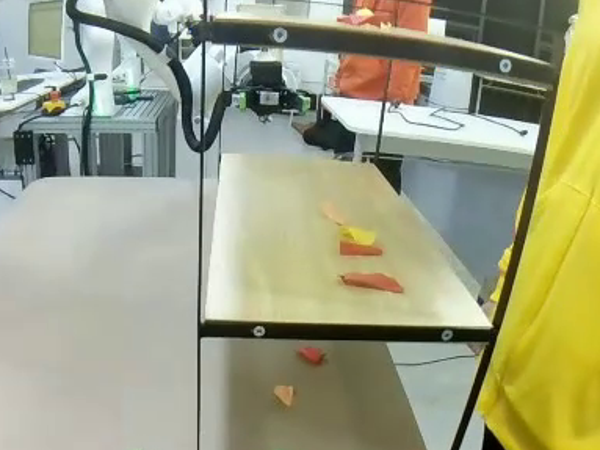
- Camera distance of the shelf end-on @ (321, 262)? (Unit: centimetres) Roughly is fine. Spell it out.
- forty-one centimetres
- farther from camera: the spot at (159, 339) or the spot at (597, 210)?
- the spot at (159, 339)
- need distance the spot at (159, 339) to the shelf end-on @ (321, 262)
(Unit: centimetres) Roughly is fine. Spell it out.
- twenty-eight centimetres
